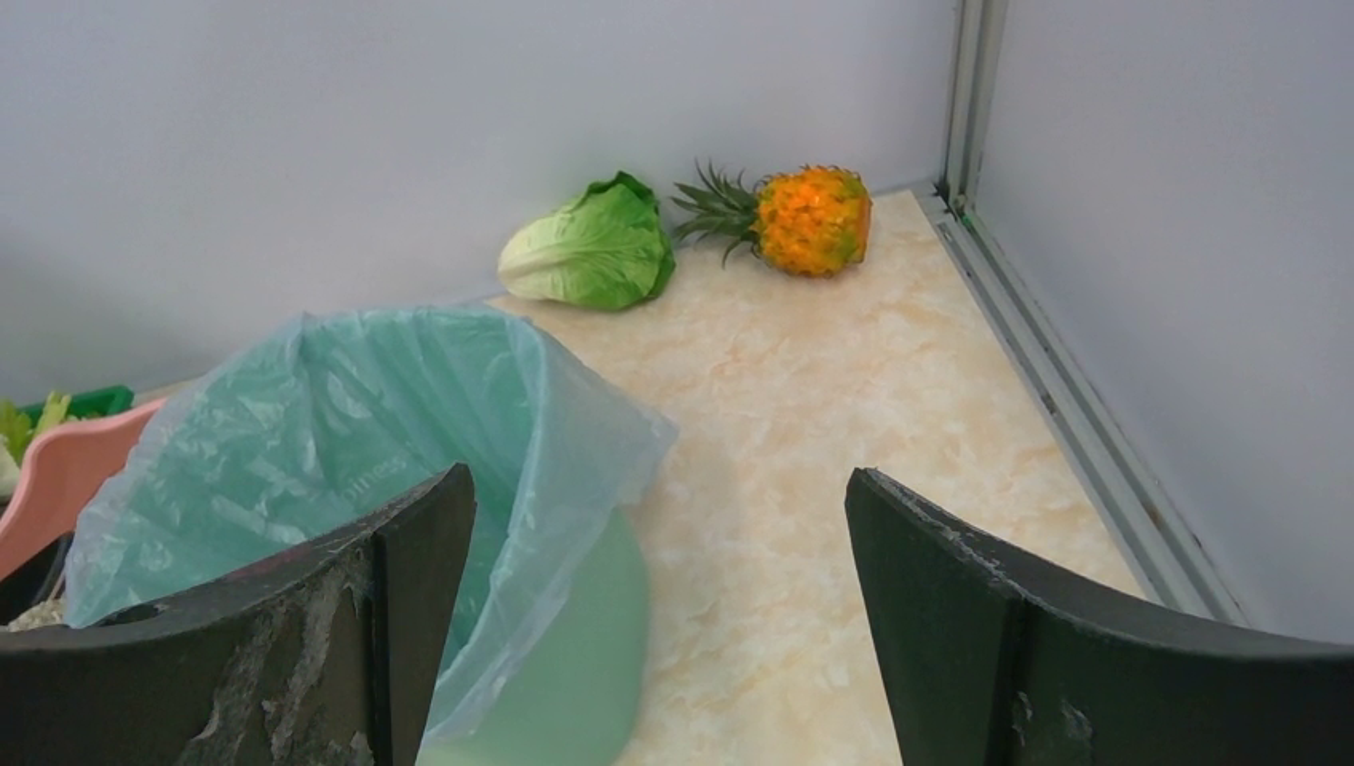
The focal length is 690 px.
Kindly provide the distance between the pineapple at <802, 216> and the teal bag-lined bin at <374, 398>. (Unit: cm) ~39.2 centimetres.
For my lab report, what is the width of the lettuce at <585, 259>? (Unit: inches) ~4.2 inches.
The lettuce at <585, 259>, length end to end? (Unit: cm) ~17.2 centimetres.
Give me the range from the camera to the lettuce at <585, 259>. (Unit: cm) ~67.4 centimetres.
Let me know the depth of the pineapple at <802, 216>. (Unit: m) ~0.616 metres.
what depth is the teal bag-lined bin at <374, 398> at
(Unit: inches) ~15.9 inches.
